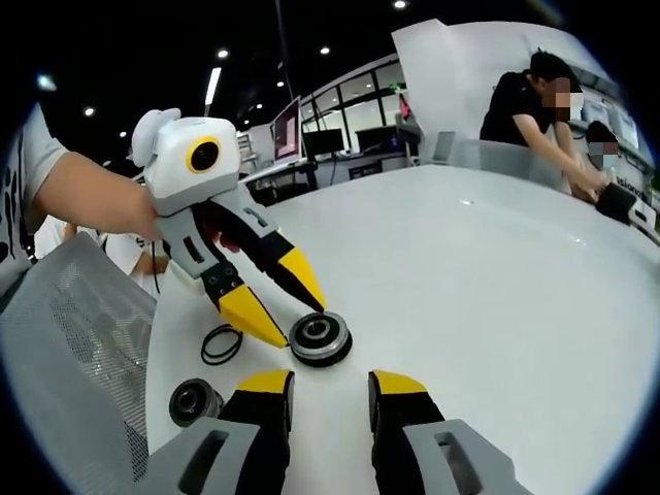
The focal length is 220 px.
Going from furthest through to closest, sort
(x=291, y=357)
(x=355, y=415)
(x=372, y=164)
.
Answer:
(x=372, y=164) → (x=291, y=357) → (x=355, y=415)

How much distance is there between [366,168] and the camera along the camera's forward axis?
78.58 inches

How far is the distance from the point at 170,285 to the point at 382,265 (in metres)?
0.331

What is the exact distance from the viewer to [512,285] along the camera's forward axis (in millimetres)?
151

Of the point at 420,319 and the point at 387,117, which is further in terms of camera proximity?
the point at 387,117

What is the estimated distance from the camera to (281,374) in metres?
0.096

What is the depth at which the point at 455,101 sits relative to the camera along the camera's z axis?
133.1 centimetres

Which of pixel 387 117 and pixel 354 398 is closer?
pixel 354 398

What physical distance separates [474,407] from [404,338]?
2.81 inches

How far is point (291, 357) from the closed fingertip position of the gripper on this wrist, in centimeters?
4.1

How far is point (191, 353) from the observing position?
0.529 ft

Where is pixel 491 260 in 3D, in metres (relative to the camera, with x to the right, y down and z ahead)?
(0.169, -0.002, 0.188)

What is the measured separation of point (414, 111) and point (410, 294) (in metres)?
2.514

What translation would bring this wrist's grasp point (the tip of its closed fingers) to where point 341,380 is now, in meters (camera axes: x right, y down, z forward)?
(0.002, 0.013, -0.001)

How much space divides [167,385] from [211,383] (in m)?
0.054

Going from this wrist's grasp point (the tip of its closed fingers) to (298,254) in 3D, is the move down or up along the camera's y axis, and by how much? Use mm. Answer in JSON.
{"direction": "up", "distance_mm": 67}

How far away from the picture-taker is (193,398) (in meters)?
0.101

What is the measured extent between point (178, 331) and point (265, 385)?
0.573ft

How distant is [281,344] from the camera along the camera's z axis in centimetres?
12.2

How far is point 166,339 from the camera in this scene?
18.0 centimetres

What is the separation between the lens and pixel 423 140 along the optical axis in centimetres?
193.5

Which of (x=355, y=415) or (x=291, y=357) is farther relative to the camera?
(x=291, y=357)

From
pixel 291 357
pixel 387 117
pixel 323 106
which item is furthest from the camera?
pixel 323 106

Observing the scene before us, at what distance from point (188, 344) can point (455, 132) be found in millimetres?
2238

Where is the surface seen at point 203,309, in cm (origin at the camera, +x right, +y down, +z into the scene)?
(-14.8, 5.5, 21.7)

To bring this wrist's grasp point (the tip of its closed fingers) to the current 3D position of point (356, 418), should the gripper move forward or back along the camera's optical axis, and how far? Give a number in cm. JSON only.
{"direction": "back", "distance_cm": 2.5}

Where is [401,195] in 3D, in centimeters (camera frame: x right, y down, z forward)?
(15.0, -14.3, 44.0)
